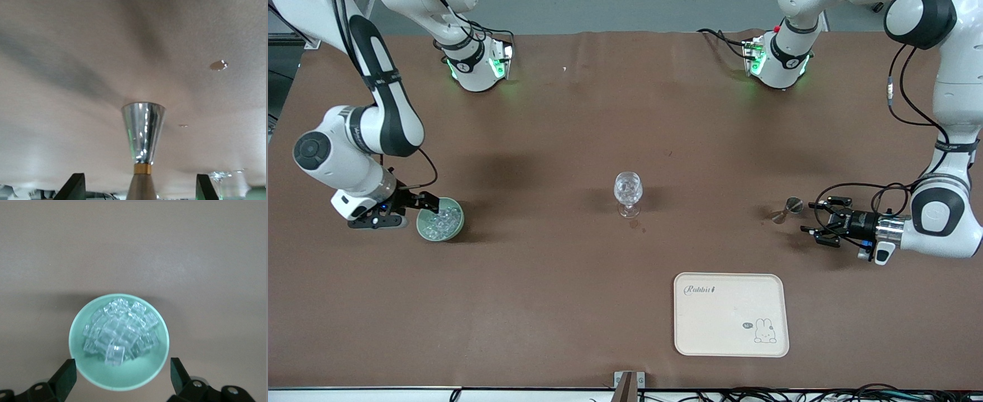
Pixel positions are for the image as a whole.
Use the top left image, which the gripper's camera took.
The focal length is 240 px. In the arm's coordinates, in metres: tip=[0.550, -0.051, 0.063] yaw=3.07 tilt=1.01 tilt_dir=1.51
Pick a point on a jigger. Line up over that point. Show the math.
Jigger: at (143, 136)
Spot straight below the gripper: (139, 99)
Error right in the picture ~ 0.002 m
Error up in the picture ~ -0.023 m
Picture right, in the arm's axes = (cos(yaw), sin(yaw)) = (cos(3.07), sin(3.07)) = (-0.997, 0.072)
Picture up, in the arm's axes = (-sin(yaw), cos(yaw)) = (-0.072, -0.997)
Move = error right * picture right + error up * picture up = 0.002 * (-0.997, 0.072) + (-0.023) * (-0.072, -0.997) = (0.000, 0.023) m
New position = tip + move = (0.550, -0.051) + (0.000, 0.023) = (0.550, -0.028) m
Length of the move = sqrt(0.000**2 + 0.023**2) = 0.023 m
Already lined up (within 0.02 m)? 0.023 >= 0.02, so no
